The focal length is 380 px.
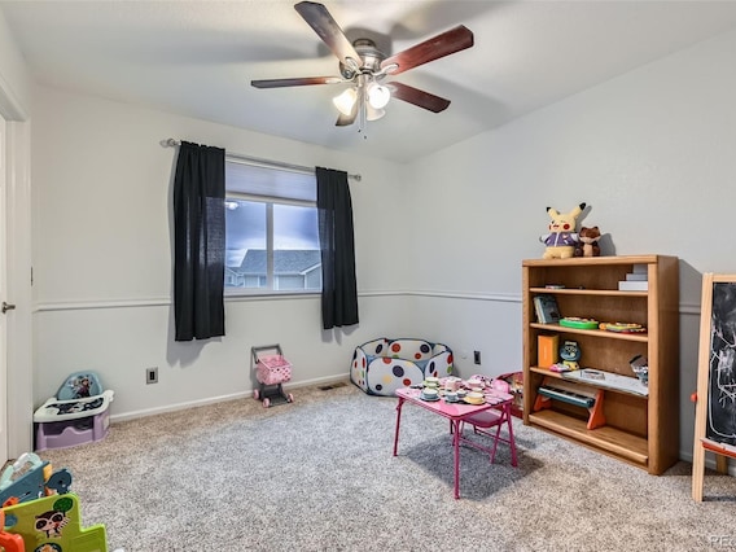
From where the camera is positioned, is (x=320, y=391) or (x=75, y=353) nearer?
(x=75, y=353)

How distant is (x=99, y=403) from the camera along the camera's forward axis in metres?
2.58

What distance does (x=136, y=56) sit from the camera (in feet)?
7.42

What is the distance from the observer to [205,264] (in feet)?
10.2

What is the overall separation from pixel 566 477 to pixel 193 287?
2863mm

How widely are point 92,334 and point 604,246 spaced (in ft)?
12.1

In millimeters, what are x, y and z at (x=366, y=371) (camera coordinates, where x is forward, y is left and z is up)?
(3439, 15, -873)

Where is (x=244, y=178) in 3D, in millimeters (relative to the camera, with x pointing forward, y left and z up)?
(3400, 1107, 878)

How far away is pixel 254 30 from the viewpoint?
1989 mm

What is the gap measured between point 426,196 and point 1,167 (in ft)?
10.8

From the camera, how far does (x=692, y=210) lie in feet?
6.91

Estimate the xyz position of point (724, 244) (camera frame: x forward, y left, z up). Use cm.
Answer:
(198, -194, 17)

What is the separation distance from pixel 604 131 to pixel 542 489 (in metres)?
2.27

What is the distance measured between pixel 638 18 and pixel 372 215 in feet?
8.80

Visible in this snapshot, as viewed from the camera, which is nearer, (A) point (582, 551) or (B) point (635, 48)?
(A) point (582, 551)

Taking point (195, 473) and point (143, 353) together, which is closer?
point (195, 473)

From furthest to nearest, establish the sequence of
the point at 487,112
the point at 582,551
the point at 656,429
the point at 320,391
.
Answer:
the point at 320,391 → the point at 487,112 → the point at 656,429 → the point at 582,551

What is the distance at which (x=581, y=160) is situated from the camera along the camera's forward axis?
8.65 feet

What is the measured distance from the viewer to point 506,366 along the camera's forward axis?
3.18 metres

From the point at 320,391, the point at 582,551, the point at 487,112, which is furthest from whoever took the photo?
the point at 320,391

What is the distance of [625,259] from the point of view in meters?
2.09

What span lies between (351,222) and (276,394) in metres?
1.80

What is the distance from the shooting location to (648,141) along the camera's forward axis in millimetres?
2279
